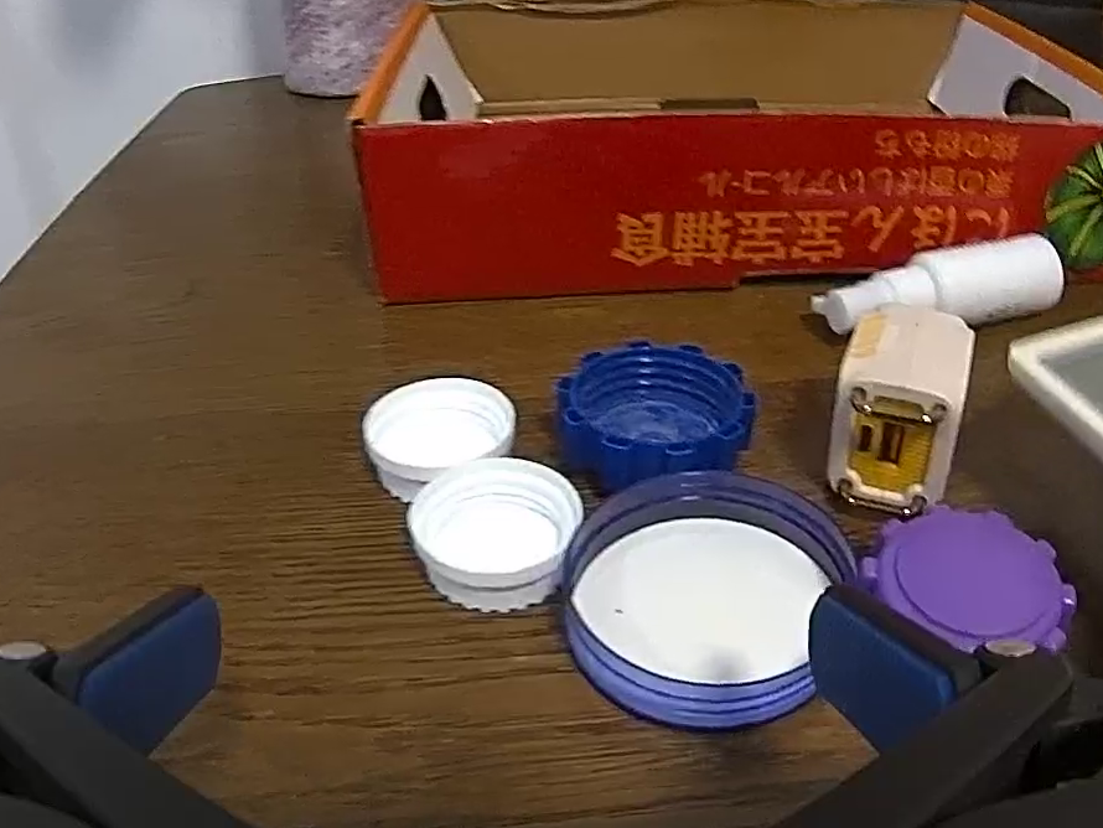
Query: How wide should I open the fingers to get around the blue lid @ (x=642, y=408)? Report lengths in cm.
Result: Approximately 5 centimeters.
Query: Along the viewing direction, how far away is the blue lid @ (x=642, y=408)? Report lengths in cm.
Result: It's 26 centimeters away.
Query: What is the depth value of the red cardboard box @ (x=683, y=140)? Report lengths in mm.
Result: 304 millimeters from the camera.
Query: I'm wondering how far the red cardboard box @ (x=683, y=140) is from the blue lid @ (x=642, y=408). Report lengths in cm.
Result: They're about 10 centimeters apart.
